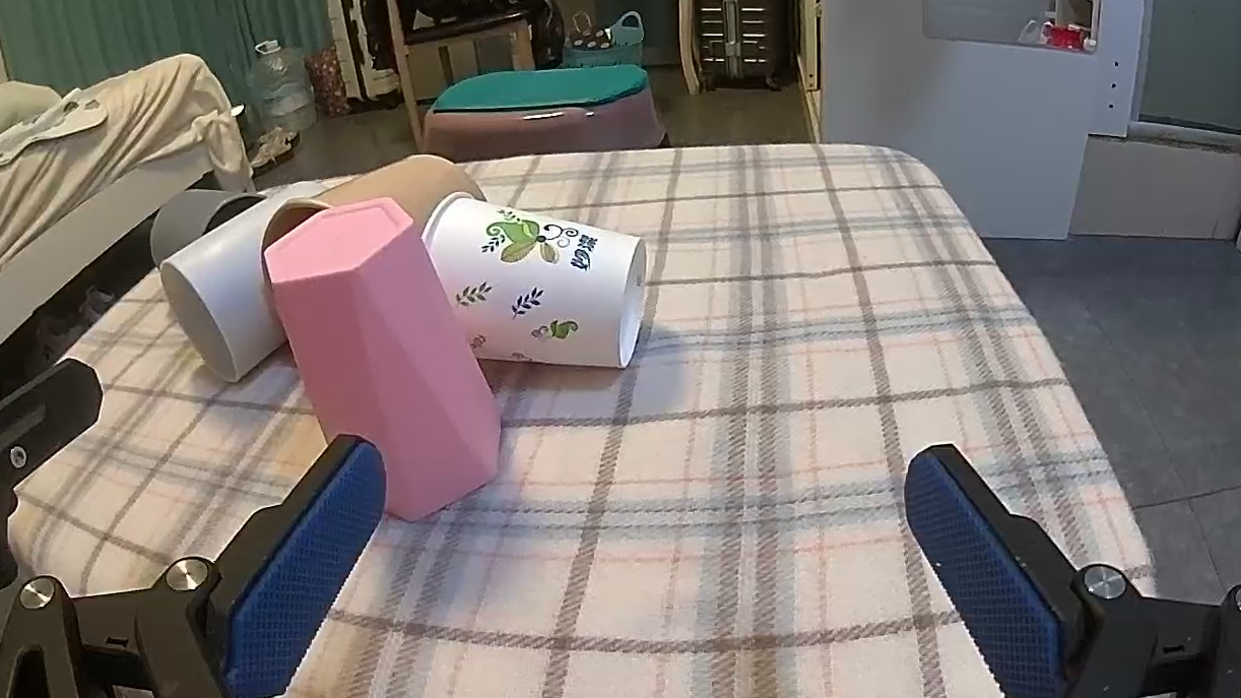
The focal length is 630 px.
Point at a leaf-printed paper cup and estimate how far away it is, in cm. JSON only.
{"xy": [543, 289], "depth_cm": 22.6}
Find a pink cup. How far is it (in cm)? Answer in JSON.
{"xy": [391, 371], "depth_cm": 17.2}
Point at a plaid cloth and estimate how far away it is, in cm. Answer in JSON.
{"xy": [678, 660], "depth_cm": 14.4}
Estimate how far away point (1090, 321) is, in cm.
98.0
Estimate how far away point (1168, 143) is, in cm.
106.6
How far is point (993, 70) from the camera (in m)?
1.069
